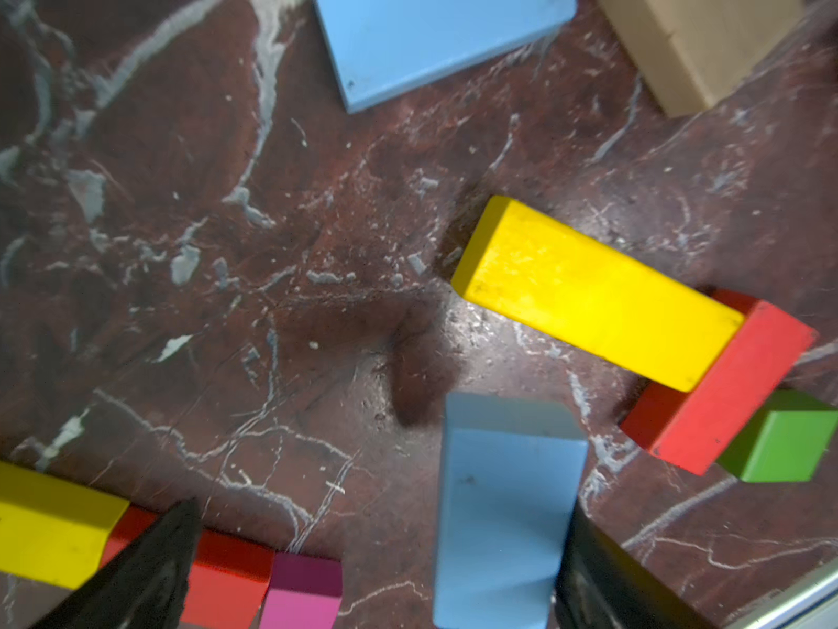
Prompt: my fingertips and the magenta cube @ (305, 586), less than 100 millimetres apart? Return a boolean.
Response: true

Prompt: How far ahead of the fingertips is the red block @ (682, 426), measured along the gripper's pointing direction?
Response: I'd say 3.3 centimetres.

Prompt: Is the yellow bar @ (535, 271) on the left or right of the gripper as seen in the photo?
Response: Right.

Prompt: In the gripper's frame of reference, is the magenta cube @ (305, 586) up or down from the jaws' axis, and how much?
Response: The gripper's vertical error to the magenta cube @ (305, 586), expressed in its own frame, is 6.6 centimetres down.

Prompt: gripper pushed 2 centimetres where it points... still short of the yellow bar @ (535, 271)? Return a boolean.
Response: true

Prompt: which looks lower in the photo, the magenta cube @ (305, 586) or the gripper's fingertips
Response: In the photo, the magenta cube @ (305, 586) appears lower than the gripper's fingertips.

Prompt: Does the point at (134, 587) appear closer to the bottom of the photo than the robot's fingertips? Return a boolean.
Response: True.

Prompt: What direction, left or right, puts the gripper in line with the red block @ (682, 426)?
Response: It's right for the red block @ (682, 426).

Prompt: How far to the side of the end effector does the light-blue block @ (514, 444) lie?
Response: 3.1 centimetres to the right to line up with the light-blue block @ (514, 444).

